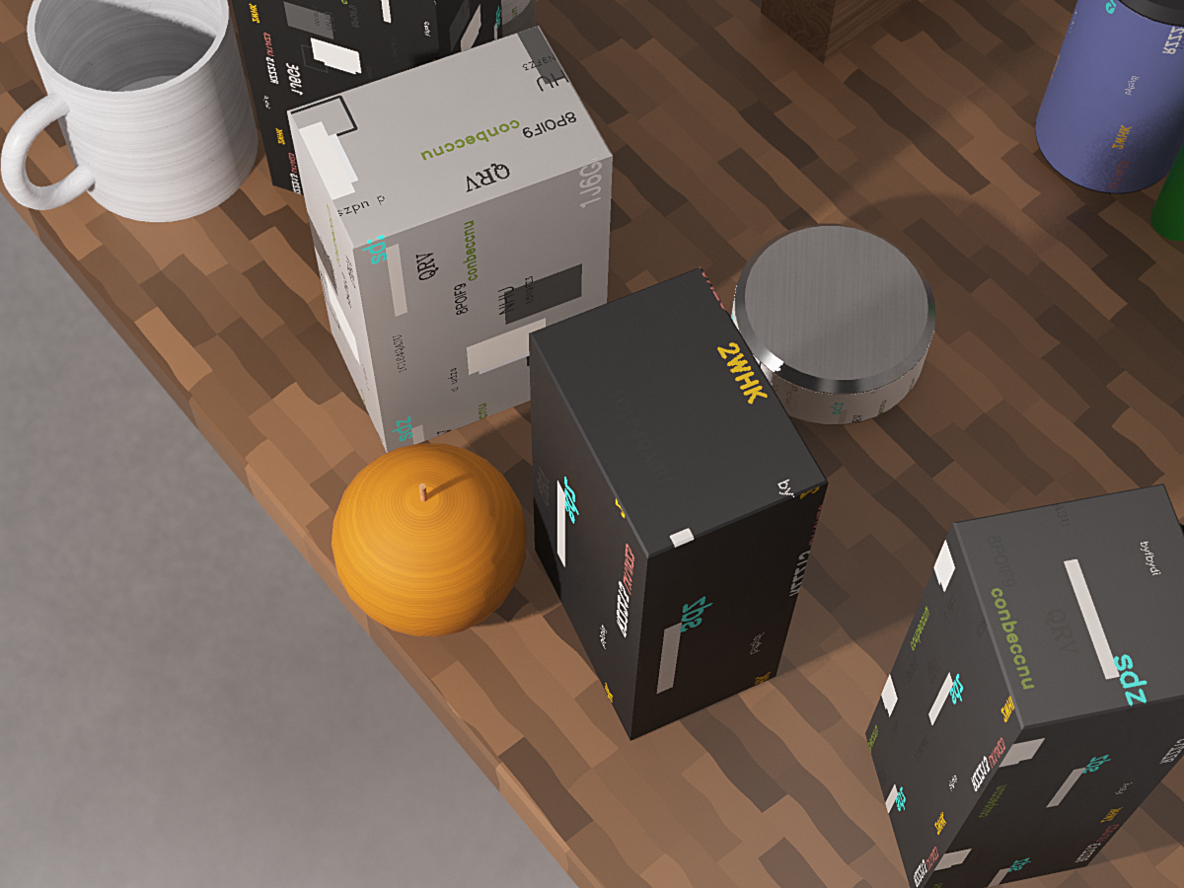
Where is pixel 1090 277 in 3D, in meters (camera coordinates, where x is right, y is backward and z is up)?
(0.222, -0.839, 0.074)

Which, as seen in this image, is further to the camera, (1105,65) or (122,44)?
(122,44)

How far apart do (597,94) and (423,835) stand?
0.811 meters

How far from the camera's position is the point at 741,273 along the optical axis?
800mm

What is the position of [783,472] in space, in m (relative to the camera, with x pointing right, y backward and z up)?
(0.061, -0.599, -0.009)

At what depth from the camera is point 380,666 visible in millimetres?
1591

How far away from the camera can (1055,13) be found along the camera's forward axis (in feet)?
2.993

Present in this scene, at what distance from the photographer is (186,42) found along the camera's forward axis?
2.817ft

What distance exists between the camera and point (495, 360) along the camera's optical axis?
2.504 feet

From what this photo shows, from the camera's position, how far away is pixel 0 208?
5.939ft

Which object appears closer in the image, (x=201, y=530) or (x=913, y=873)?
(x=913, y=873)

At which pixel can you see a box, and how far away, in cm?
(668, 498), 59.4 cm

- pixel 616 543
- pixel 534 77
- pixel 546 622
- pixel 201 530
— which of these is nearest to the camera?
pixel 616 543

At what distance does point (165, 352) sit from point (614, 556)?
0.907 feet

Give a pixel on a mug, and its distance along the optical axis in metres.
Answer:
(143,132), 0.790 metres

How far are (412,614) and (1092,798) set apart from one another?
9.99 inches

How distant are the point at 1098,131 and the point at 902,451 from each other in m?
0.169

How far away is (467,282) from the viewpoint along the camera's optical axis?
70.6 cm

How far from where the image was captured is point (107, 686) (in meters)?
1.579
